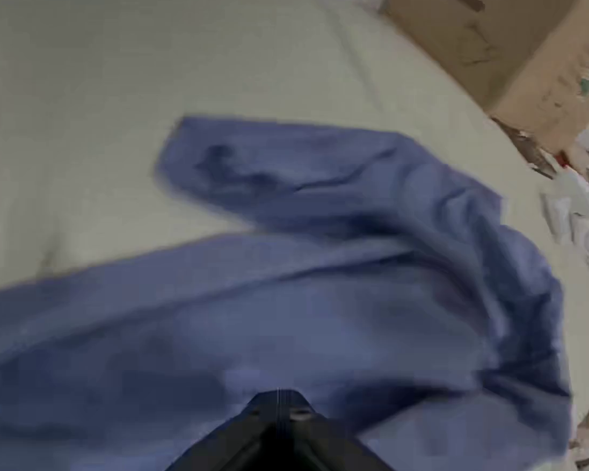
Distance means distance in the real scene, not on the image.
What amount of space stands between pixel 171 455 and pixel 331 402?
0.09m

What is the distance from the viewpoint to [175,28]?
324 mm

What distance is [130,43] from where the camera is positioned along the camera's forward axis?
276 millimetres

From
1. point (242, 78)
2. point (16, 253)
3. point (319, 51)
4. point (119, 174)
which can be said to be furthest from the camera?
point (319, 51)

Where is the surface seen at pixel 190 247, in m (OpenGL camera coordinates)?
(-0.061, -0.006, -0.172)

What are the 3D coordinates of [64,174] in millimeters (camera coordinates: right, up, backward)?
(-154, 45, -166)

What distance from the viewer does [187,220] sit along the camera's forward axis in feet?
0.59

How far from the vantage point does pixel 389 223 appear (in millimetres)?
229

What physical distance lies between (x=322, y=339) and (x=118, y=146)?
7.57 inches

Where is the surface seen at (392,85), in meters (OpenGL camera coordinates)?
(0.148, 0.229, -0.417)

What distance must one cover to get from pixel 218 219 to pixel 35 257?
116 millimetres

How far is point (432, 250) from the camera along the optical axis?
0.23 meters

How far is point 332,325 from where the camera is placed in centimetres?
17.5

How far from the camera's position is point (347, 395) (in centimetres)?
15.7

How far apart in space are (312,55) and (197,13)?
190 millimetres

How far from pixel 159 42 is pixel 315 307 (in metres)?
0.34

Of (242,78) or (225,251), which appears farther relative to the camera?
(242,78)

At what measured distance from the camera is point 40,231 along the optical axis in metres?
0.14

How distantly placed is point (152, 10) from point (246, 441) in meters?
0.52

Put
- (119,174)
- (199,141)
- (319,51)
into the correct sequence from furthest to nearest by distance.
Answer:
(319,51) → (199,141) → (119,174)

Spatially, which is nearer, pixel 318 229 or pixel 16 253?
pixel 16 253

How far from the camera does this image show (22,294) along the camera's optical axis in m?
0.12

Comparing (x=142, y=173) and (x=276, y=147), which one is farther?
(x=276, y=147)
